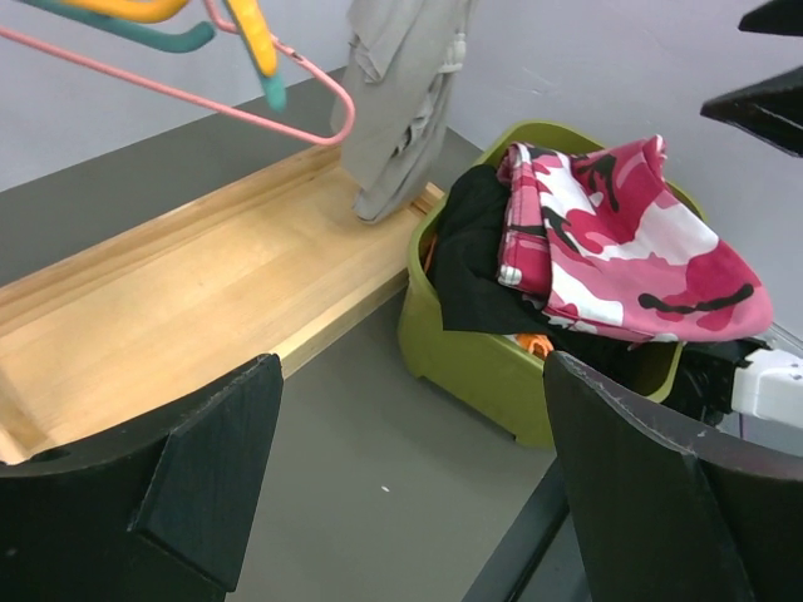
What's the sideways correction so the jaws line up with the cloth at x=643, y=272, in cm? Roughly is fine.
It's 23 centimetres right.

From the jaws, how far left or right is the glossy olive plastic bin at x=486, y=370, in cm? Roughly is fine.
Something like 7 centimetres right.

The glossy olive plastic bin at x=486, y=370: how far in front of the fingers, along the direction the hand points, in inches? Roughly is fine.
7 inches or so.

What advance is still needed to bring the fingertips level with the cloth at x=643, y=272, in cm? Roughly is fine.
That'd be 25 centimetres.

